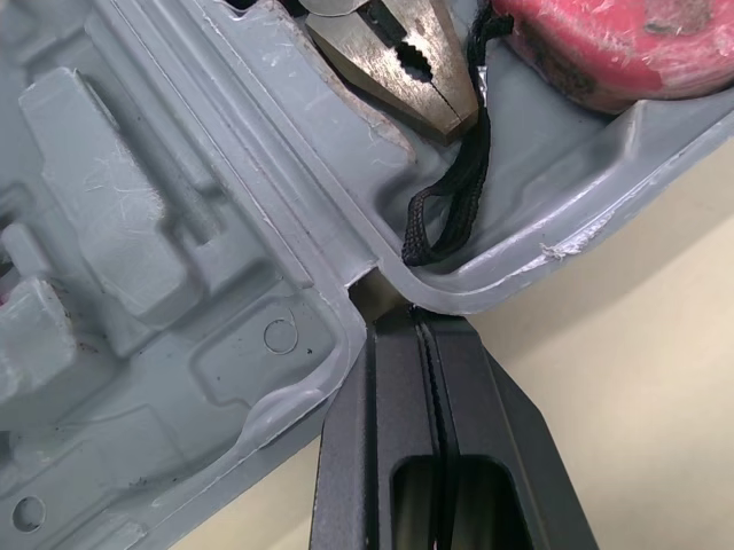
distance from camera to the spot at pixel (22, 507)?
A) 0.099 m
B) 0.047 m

A

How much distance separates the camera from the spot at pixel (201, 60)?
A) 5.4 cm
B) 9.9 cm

B

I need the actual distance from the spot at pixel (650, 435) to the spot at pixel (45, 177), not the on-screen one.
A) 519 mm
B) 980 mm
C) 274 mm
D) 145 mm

D

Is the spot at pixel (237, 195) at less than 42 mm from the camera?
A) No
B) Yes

A

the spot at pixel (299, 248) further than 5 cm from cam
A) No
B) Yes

B

